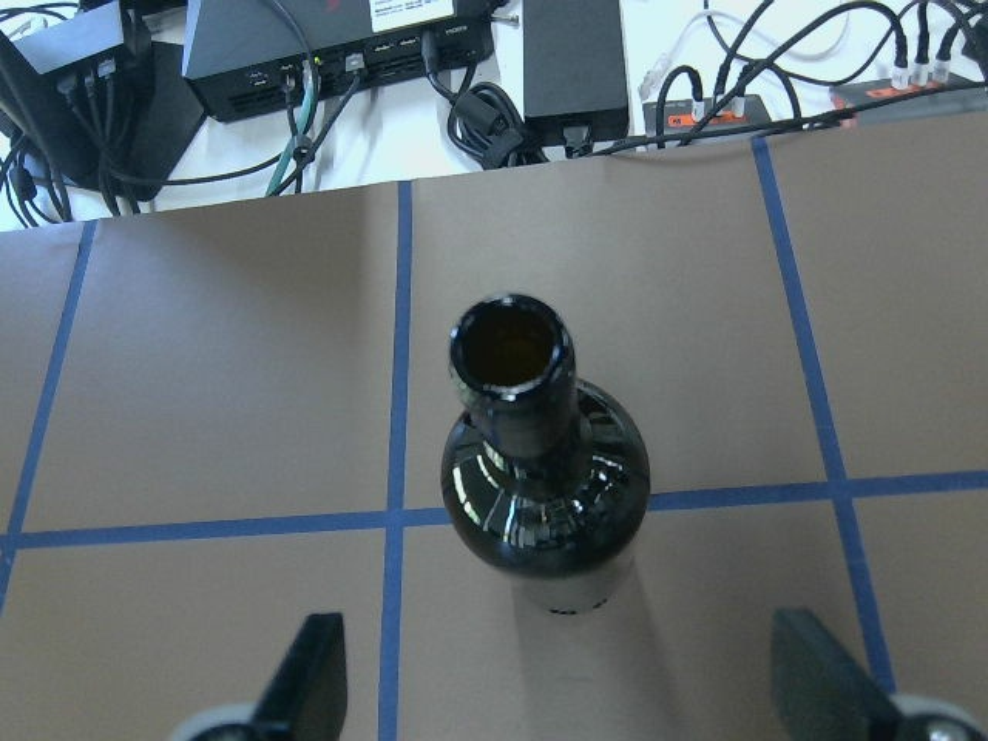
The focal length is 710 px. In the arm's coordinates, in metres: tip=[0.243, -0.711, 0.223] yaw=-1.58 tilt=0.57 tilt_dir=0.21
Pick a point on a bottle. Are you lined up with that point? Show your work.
Bottle: at (544, 459)
Going straight down, the gripper lands at: (586, 675)
Offset right in the picture ~ -0.001 m
Offset up in the picture ~ 0.046 m
Picture right, in the arm's axes = (cos(yaw), sin(yaw)) = (cos(-1.58), sin(-1.58)) = (-0.009, -1.000)
Picture up, in the arm's axes = (-sin(yaw), cos(yaw)) = (1.000, -0.009)
Move = offset right * picture right + offset up * picture up = -0.001 * (-0.009, -1.000) + 0.046 * (1.000, -0.009) = (0.046, 0.001) m
Target = tip + move = (0.243, -0.711) + (0.046, 0.001) = (0.289, -0.710) m
Length of the move = sqrt(0.046**2 + 0.001**2) = 0.046 m
Lined up (within 0.02 m)? 0.046 >= 0.02, so no
